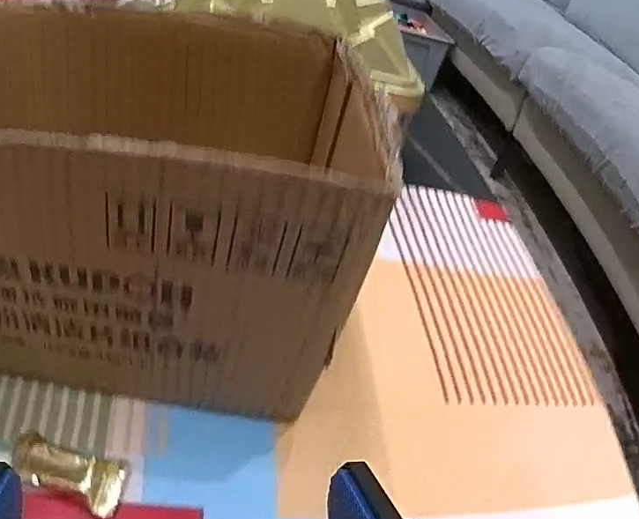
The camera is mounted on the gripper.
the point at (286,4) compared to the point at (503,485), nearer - The point at (503,485).
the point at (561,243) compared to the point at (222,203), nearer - The point at (222,203).
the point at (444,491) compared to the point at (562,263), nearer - The point at (444,491).
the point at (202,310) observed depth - 8.1 inches.
